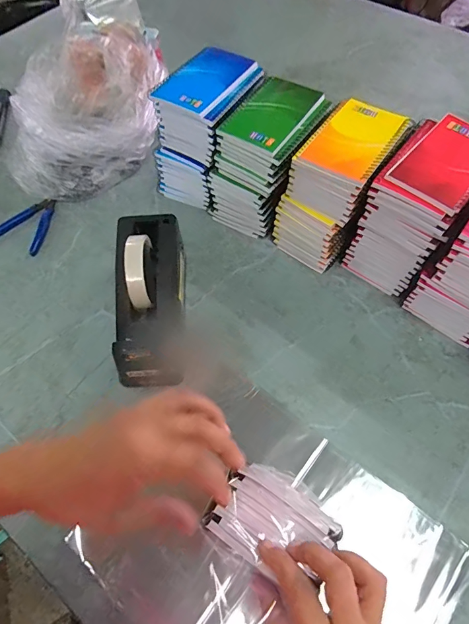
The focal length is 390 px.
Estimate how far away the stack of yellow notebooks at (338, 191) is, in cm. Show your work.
Edge pixels: (373, 105), (288, 255)
True span ~ 23.1 cm
Apparent span = sqrt((373 - 288)**2 + (255 - 105)**2) = 172 px
Distance = focal length * true span / apparent span = 390 * 23.1 / 172 = 52.4 cm
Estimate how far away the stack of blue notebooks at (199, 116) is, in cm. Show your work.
Edge pixels: (222, 49), (161, 194)
True span ~ 23.3 cm
Apparent span = sqrt((222 - 161)**2 + (194 - 49)**2) = 157 px
Distance = focal length * true span / apparent span = 390 * 23.3 / 157 = 57.9 cm
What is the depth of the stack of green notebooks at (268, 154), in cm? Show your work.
Edge pixels: (293, 82), (222, 224)
True span ~ 22.5 cm
Apparent span = sqrt((293 - 222)**2 + (224 - 82)**2) = 159 px
Distance = focal length * true span / apparent span = 390 * 22.5 / 159 = 55.2 cm
